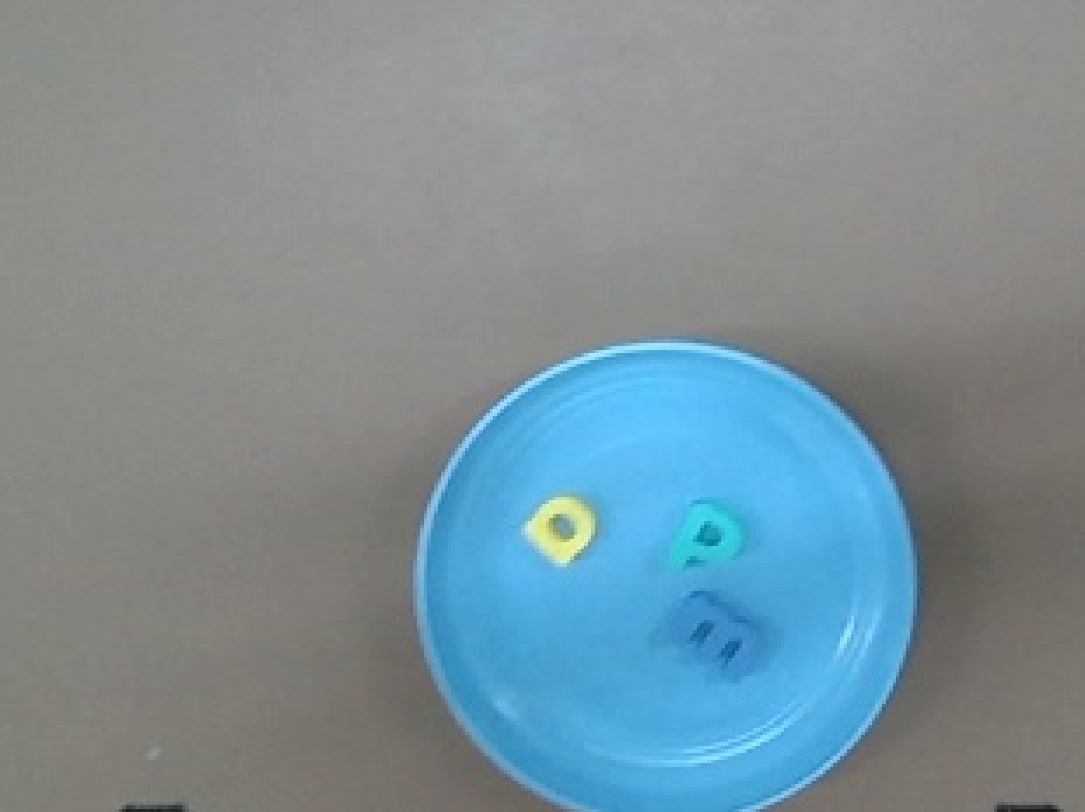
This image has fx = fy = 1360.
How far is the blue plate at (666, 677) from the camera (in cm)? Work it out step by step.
True size ≈ 19.8 cm
Edges: (418, 584), (915, 584)
Apparent size = 915 - 418 = 497 px
Distance = focal length · true size / apparent size = 1360 · 19.8 / 497 = 54.2 cm
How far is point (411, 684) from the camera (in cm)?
56.8
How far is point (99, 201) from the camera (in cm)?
54.7
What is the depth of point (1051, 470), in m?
0.560
